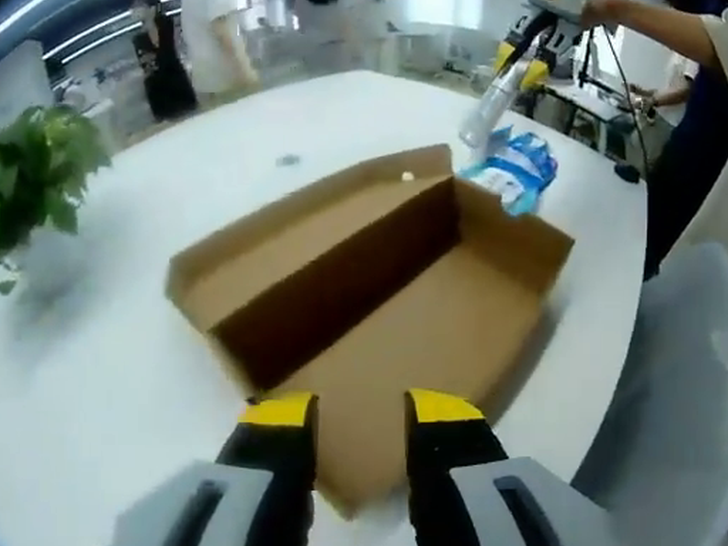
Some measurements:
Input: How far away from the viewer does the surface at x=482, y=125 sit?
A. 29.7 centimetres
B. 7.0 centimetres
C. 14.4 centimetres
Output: A.
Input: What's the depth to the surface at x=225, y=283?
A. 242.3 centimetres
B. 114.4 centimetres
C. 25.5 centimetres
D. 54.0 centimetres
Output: C.
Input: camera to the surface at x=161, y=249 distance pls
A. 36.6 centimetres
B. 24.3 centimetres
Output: A.
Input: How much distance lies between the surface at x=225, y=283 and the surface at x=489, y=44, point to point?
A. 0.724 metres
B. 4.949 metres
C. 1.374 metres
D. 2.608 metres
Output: B.
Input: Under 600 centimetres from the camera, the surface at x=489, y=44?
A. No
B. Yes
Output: B.
